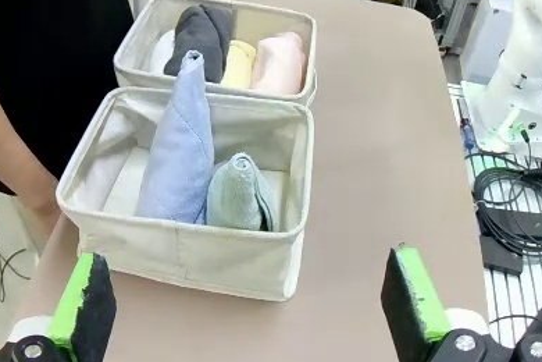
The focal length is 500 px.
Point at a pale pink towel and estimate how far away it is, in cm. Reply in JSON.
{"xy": [280, 68], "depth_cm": 76.4}
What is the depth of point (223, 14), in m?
0.812
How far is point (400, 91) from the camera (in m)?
0.912
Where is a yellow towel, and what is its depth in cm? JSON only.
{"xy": [242, 54], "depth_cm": 83.0}
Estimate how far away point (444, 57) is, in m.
2.522
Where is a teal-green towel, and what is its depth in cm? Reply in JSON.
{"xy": [239, 197], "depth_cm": 51.6}
